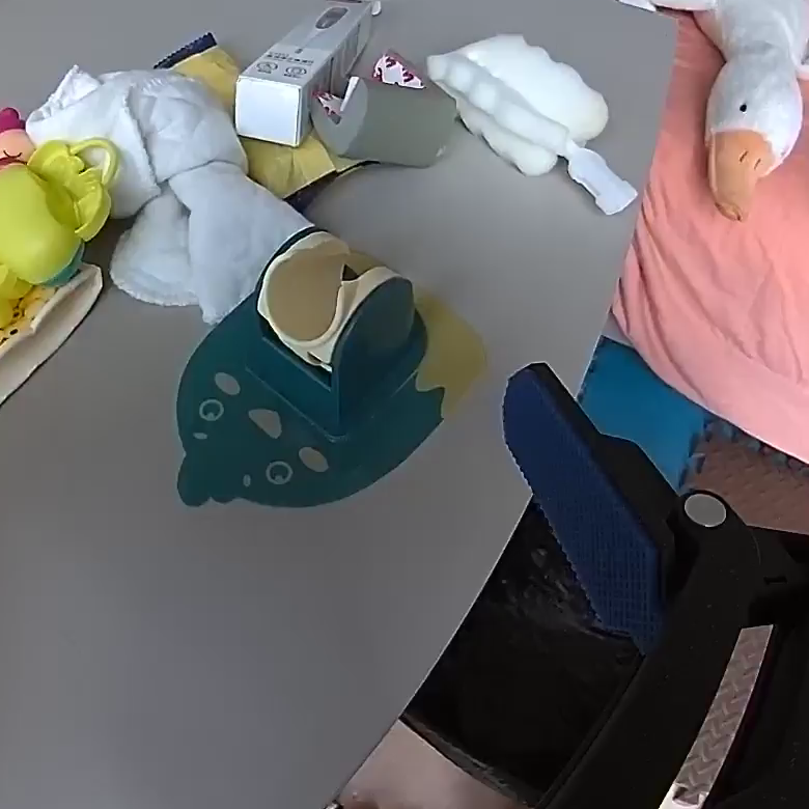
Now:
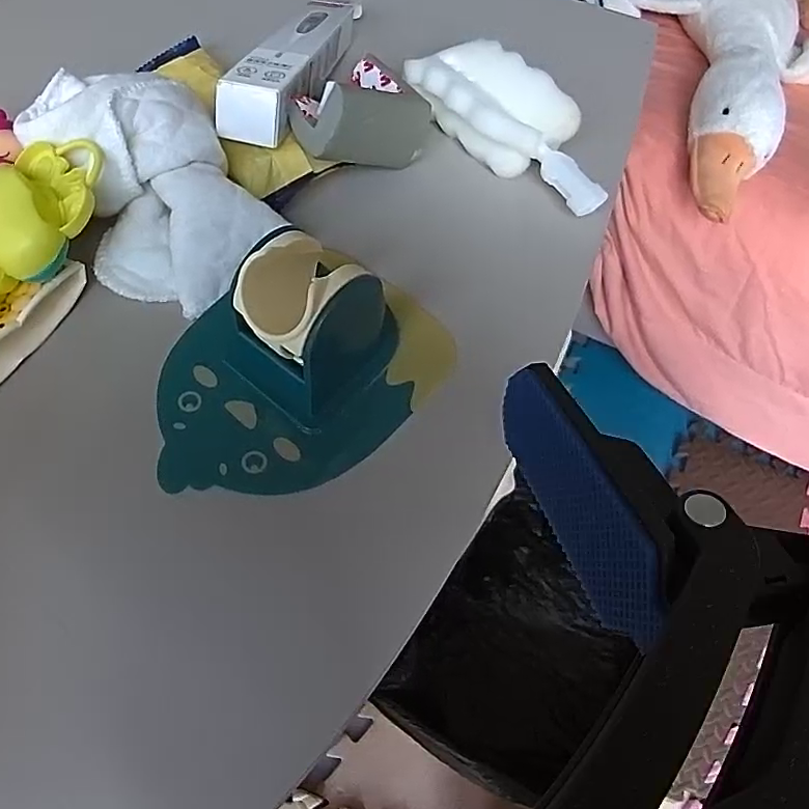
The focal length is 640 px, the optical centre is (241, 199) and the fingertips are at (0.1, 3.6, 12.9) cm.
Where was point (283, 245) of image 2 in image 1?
[310, 247]
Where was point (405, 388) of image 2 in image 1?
[434, 394]
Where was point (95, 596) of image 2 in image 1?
[112, 615]
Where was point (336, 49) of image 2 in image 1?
[356, 44]
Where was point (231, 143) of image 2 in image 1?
[252, 141]
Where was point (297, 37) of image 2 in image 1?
[316, 33]
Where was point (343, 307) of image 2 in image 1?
[373, 312]
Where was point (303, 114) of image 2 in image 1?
[325, 111]
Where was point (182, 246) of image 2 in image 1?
[201, 247]
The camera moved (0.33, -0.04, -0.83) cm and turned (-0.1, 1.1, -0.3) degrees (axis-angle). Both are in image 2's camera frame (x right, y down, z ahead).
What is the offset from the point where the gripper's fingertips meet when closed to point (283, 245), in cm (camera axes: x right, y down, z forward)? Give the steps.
Same point in image 1: (310, 247)
Lens distortion: small
Corrected for the turn = (310, 247) rotated by (0.1, -1.1, 0.3) degrees = (297, 246)
Disparity in x = 297 - 283 = 14 px
Pixels from centre = 297 - 241 = 56 px
Depth = (focal length * move right - pixels from centre * move ahead) / disparity = (640 * 0.33 - 56 * (-0.83)) / 14 = (211.2 - (-46.48)) / 14 = 257.68 / 14 = 18.4 cm
Right of the camera = (x - centre x) * depth / focal length = (283 - 241) * 18.4 / 640 = 1.2 cm
Down from the camera = (y - centre y) * depth / focal length = (245 - 199) * 18.4 / 640 = 1.3 cm
From the fingertips = (right, down, depth) - fingertips = (1.2, 1.3, 18.4) - (0.1, 3.6, 12.9) = (1.1, -2.3, 5.5) cm
Would closing now pinch that exact spot? no
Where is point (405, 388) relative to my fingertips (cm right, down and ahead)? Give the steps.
Same point in image 1: (434, 394)
Lens distortion: too large to triangulate
Depth ~ 19.8 cm
Right of the camera ~ 5.4 cm
Down from the camera ~ 6.2 cm
From the fingertips = (right, down, depth) - fingertips = (5.4, 6.2, 19.8) - (0.1, 3.6, 12.9) = (5.3, 2.6, 6.9) cm
Would closing now pinch that exact spot? no
